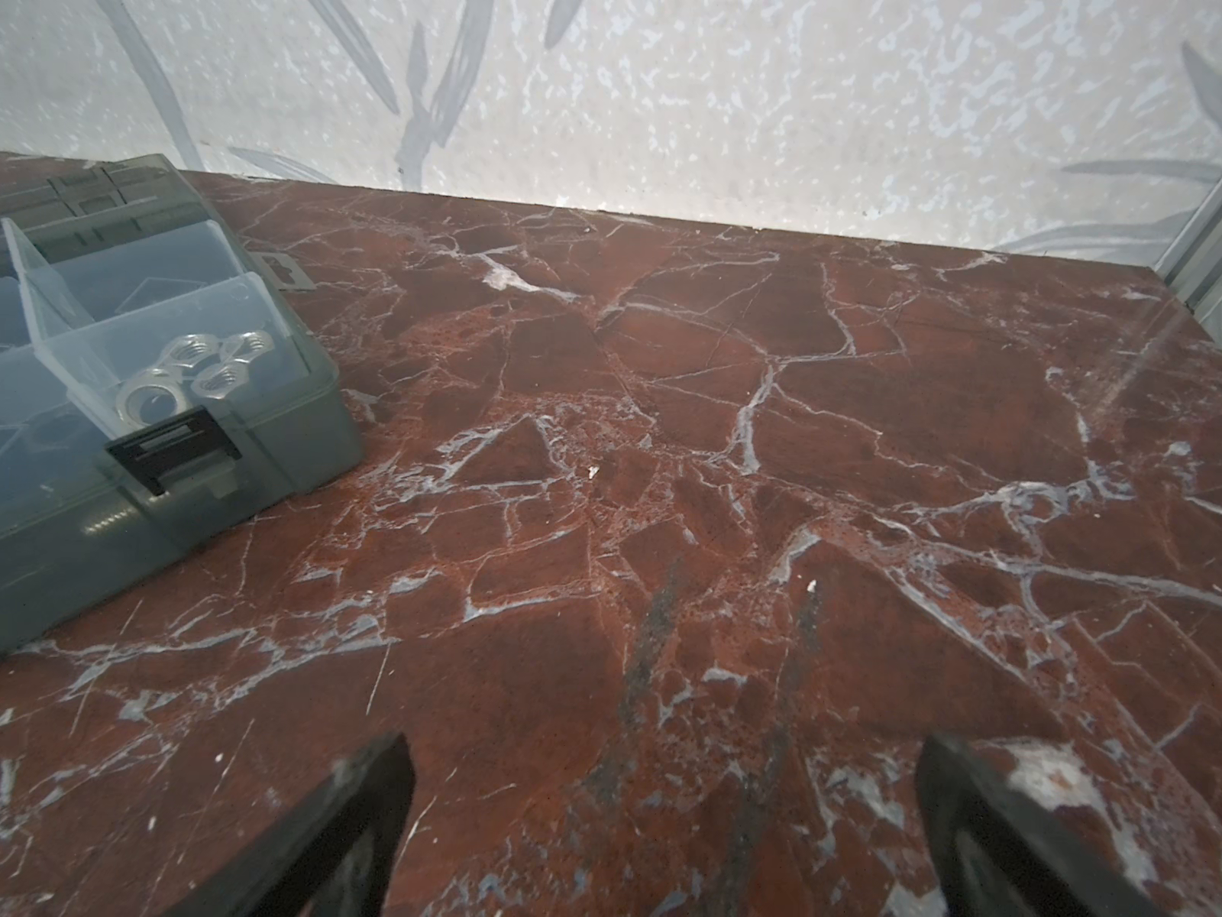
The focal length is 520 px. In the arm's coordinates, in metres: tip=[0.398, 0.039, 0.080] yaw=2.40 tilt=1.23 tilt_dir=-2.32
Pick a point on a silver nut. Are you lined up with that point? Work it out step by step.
Silver nut: at (190, 351)
Where the gripper would land if lowered vertically: (648, 840)
Error right in the image ≈ -0.189 m
Error up in the image ≈ 0.150 m
Image right, in the arm's axes = (cos(yaw), sin(yaw)) = (cos(2.40), sin(2.40)) = (-0.737, 0.675)
Image up, in the arm's axes = (-sin(yaw), cos(yaw)) = (-0.675, -0.737)
Move = error right × image right + error up × image up = -0.189 × (-0.737, 0.675) + 0.150 × (-0.675, -0.737) = (0.038, -0.238) m
New position = tip + move = (0.398, 0.039) + (0.038, -0.238) = (0.436, -0.199) m
Distance to move = √(0.038² + (-0.238)²) = 0.241 m
Lined up (within 0.02 m)? 0.241 ≥ 0.02, so no
